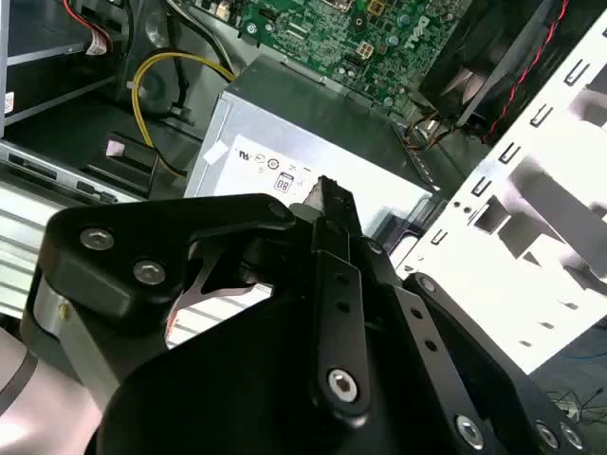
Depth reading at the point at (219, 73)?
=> around 31.0 centimeters
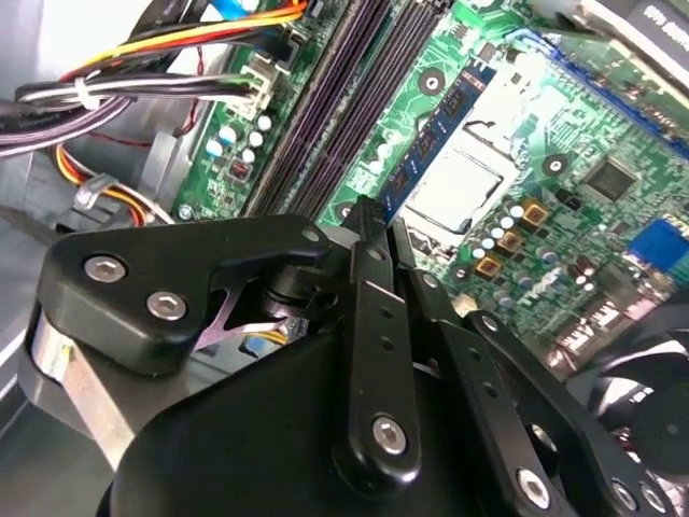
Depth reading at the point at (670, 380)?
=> around 17.8 centimeters
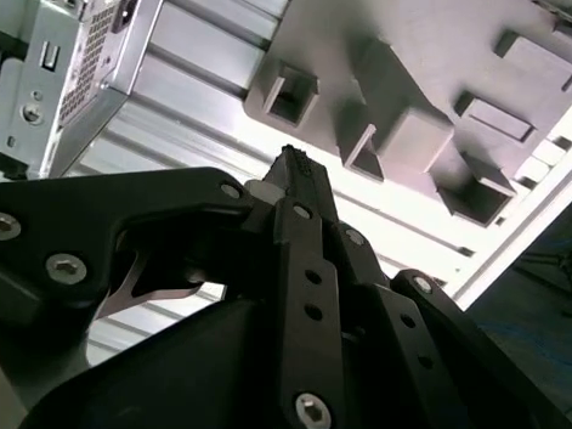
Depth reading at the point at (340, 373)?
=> around 7.6 centimeters
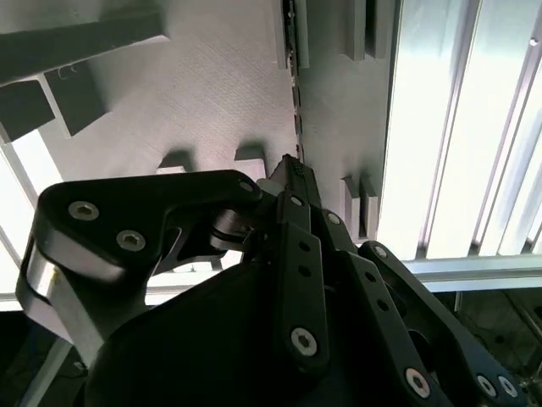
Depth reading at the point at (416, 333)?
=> around 9.9 centimeters
